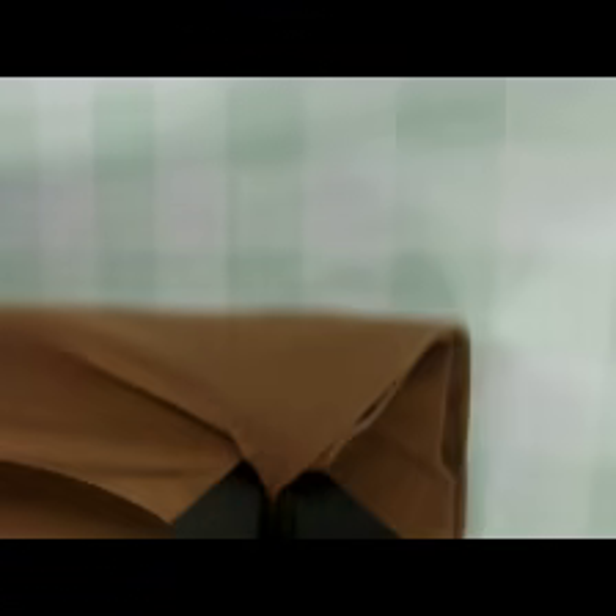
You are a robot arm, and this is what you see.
which farther the surface at (570, 504) vs the surface at (248, 246): The surface at (248, 246)
which farther the surface at (210, 501) vs the surface at (521, 523): The surface at (521, 523)
estimated depth of the surface at (460, 512): 254 mm
